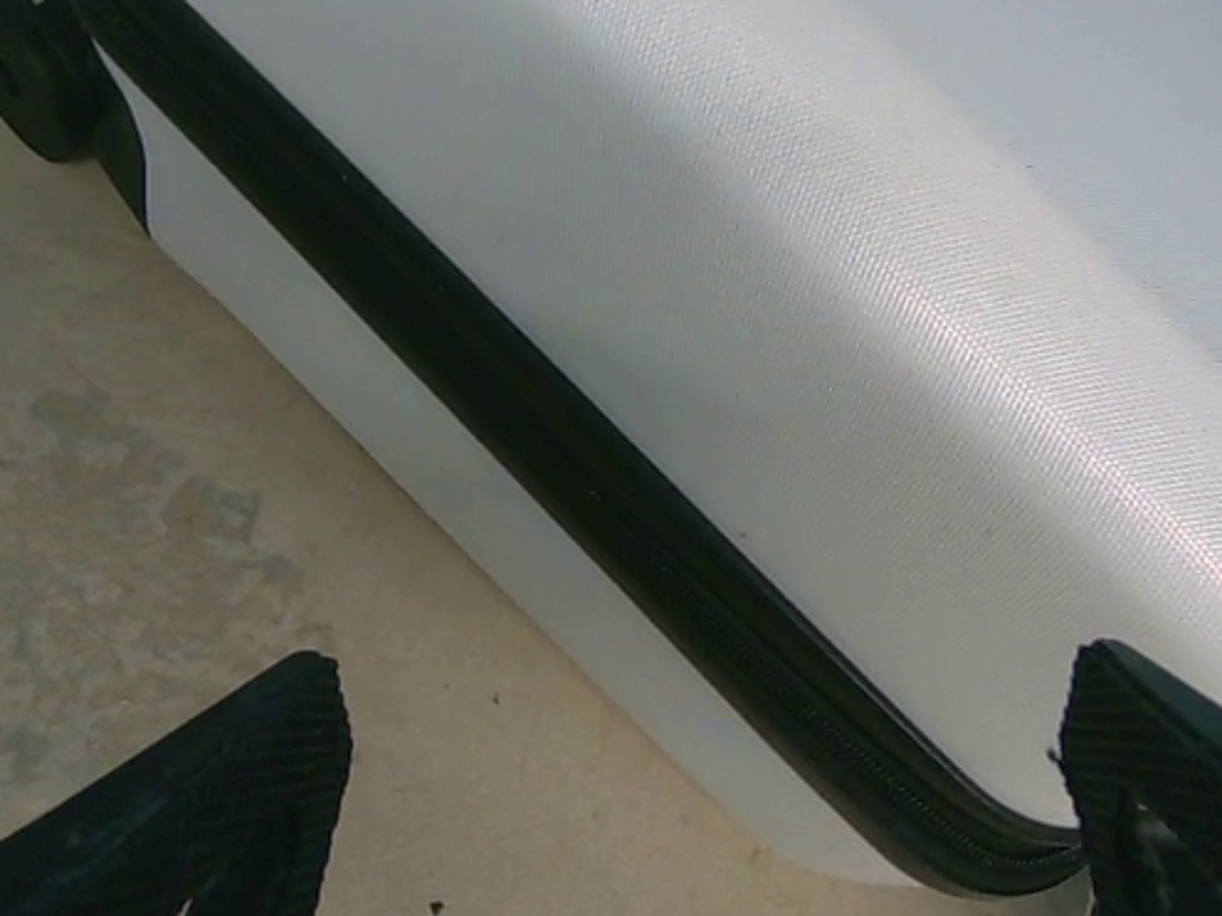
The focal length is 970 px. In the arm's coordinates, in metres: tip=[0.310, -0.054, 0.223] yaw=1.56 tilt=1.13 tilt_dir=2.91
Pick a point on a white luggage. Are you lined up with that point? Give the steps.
White luggage: pixel (885, 245)
Where the gripper would land if lowered vertically: (379, 906)
Gap right in the picture: about 0.038 m
Gap up in the picture: about 0.082 m
Picture right, in the arm's axes = (cos(yaw), sin(yaw)) = (cos(1.56), sin(1.56)) = (0.011, 1.000)
Picture up, in the arm's axes = (-sin(yaw), cos(yaw)) = (-1.000, 0.011)
Move = gap right * picture right + gap up * picture up = 0.038 * (0.011, 1.000) + 0.082 * (-1.000, 0.011) = (-0.082, 0.039) m
Goal = tip + move = (0.310, -0.054) + (-0.082, 0.039) = (0.228, -0.015) m
Length of the move = sqrt((-0.082)^2 + 0.039^2) = 0.091 m
Lined up (within 0.02 m)? 0.091 >= 0.02, so no
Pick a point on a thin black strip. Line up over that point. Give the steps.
Thin black strip: pixel (736, 628)
Where the gripper would land if lowered vertically: (379, 906)
Gap right in the picture: about 0.054 m
Gap up in the picture: about 0.049 m
Picture right, in the arm's axes = (cos(yaw), sin(yaw)) = (cos(1.56), sin(1.56)) = (0.011, 1.000)
Picture up, in the arm's axes = (-sin(yaw), cos(yaw)) = (-1.000, 0.011)
Move = gap right * picture right + gap up * picture up = 0.054 * (0.011, 1.000) + 0.049 * (-1.000, 0.011) = (-0.048, 0.055) m
Goal = tip + move = (0.310, -0.054) + (-0.048, 0.055) = (0.262, 0.001) m
Length of the move = sqrt((-0.048)^2 + 0.055^2) = 0.073 m
Lined up already (within 0.02 m)? 0.073 >= 0.02, so no
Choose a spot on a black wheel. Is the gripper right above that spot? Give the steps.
Black wheel: pixel (30, 55)
Where the gripper would land if lowered vertically: (379, 906)
Gap right in the picture: about -0.155 m
Gap up in the picture: about 0.219 m
Picture right, in the arm's axes = (cos(yaw), sin(yaw)) = (cos(1.56), sin(1.56)) = (0.011, 1.000)
Picture up, in the arm's axes = (-sin(yaw), cos(yaw)) = (-1.000, 0.011)
Move = gap right * picture right + gap up * picture up = -0.155 * (0.011, 1.000) + 0.219 * (-1.000, 0.011) = (-0.221, -0.153) m
Goal = tip + move = (0.310, -0.054) + (-0.221, -0.153) = (0.089, -0.207) m
Length of the move = sqrt((-0.221)^2 + (-0.153)^2) = 0.269 m
Lined up (within 0.02 m)? 0.269 >= 0.02, so no
